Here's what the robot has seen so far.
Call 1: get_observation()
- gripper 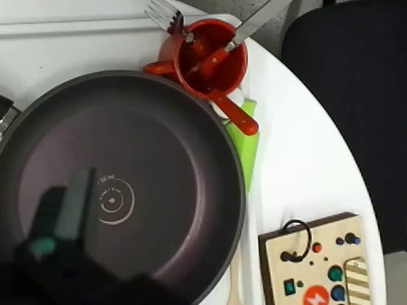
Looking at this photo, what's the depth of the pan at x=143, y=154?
71.1 cm
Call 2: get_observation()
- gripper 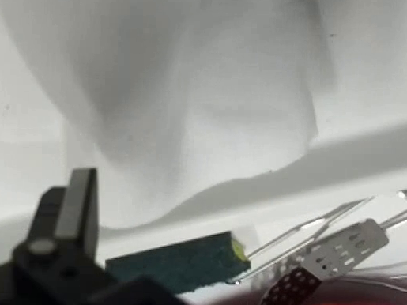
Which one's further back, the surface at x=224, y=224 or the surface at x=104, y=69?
the surface at x=224, y=224
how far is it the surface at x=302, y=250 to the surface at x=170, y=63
16.0 cm
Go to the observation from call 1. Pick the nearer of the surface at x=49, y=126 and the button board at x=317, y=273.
the surface at x=49, y=126
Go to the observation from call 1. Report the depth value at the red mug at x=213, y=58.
68.3 cm
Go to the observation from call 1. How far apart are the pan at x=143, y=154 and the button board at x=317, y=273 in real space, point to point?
28.2 cm
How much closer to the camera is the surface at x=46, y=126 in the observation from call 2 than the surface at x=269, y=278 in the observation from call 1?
53.6 cm
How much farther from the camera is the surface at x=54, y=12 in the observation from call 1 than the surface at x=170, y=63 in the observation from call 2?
45.7 cm
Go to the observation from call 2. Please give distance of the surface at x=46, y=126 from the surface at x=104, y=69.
4.1 cm
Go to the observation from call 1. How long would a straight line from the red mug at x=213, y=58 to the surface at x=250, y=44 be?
10.3 cm
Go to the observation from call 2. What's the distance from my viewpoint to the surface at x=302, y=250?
33.3 cm
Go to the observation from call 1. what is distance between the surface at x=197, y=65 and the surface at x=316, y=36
47.4 cm
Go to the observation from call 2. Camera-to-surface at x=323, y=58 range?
23.7 cm
